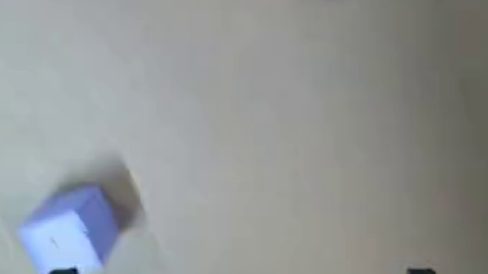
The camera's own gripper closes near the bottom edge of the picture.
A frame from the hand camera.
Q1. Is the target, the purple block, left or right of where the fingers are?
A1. Should be left.

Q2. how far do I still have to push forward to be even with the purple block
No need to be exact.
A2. Looks like 13 in.

